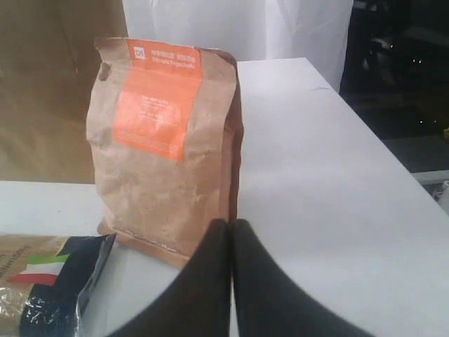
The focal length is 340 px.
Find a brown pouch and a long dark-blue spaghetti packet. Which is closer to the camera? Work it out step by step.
Brown pouch: at (165, 126), depth: about 26.6 cm
Long dark-blue spaghetti packet: at (49, 273), depth: about 29.5 cm
Compare the depths: 26.6 < 29.5
Closer to the camera: brown pouch
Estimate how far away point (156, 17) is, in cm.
74.6
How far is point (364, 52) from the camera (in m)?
2.309
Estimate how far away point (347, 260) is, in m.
0.317
